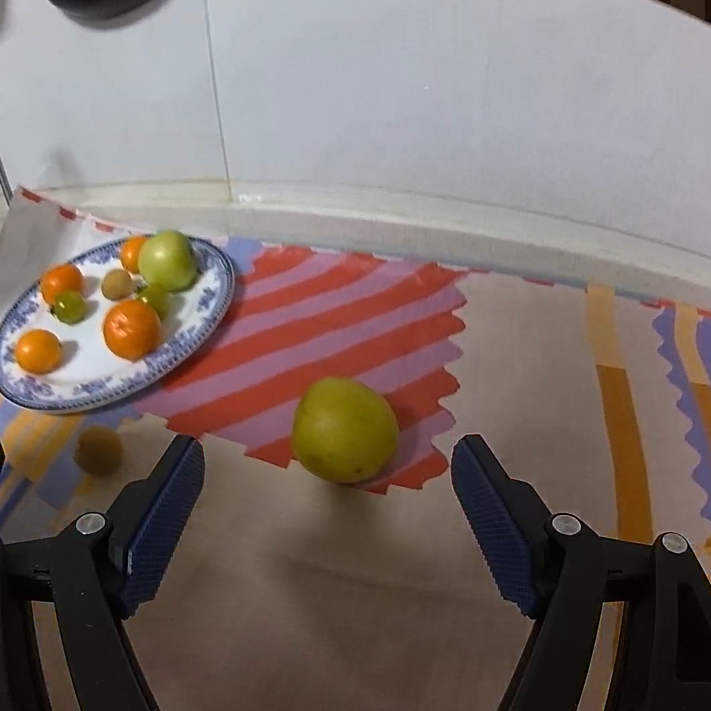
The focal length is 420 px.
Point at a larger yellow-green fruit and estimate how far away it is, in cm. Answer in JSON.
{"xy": [343, 429], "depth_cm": 16.9}
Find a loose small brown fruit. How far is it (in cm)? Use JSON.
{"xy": [97, 450], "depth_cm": 18.7}
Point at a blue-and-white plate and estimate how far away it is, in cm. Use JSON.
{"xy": [217, 304], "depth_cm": 28.7}
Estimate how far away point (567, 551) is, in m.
0.061
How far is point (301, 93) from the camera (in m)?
0.277
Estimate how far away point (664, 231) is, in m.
0.242
